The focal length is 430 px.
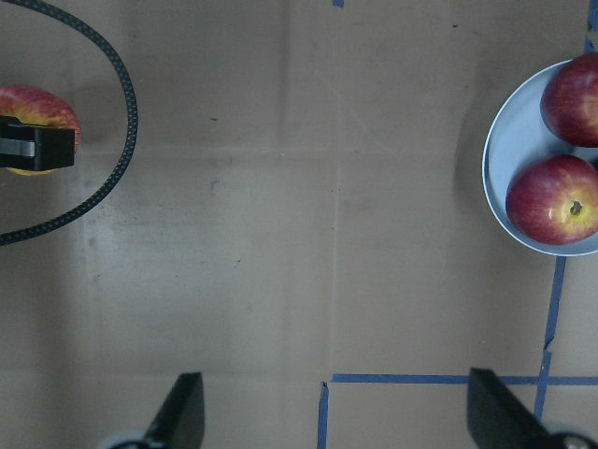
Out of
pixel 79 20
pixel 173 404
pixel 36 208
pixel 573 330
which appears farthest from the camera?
pixel 573 330

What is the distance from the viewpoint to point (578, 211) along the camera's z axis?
0.357 metres

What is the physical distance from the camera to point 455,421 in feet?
1.563

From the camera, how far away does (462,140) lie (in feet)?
1.370

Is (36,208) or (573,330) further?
(573,330)

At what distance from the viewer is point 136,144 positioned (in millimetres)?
416

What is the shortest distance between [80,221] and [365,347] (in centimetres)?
31.9

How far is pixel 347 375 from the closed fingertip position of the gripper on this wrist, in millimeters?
325

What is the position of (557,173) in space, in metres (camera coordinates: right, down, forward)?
(0.212, -0.040, 0.362)

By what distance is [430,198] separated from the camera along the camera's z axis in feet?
1.406

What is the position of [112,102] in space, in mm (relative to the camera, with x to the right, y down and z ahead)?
(-182, -113, 408)

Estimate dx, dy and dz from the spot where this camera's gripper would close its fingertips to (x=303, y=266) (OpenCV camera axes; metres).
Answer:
(-0.012, -0.015, 0.281)

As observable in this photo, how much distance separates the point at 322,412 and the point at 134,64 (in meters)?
0.404

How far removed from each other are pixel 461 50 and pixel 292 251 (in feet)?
0.817

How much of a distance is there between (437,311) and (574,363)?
0.538ft

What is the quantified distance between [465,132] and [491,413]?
0.338 m

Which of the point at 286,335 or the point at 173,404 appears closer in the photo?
the point at 173,404

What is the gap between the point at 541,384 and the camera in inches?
18.47

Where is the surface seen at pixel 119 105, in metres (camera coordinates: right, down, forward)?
(-0.176, -0.110, 0.409)

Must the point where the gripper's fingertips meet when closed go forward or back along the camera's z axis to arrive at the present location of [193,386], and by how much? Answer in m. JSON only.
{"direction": "back", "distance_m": 0.026}

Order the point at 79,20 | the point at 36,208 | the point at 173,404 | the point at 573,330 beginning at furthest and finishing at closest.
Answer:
the point at 573,330
the point at 36,208
the point at 79,20
the point at 173,404

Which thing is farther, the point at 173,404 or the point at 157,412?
the point at 157,412

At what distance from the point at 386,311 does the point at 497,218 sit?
14.4cm

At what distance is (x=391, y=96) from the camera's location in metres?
0.409

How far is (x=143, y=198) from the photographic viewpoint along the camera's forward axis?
0.426 meters

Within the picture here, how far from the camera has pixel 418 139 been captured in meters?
0.417

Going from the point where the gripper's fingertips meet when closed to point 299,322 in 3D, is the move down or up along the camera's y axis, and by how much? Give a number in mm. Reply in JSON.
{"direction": "down", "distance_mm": 45}
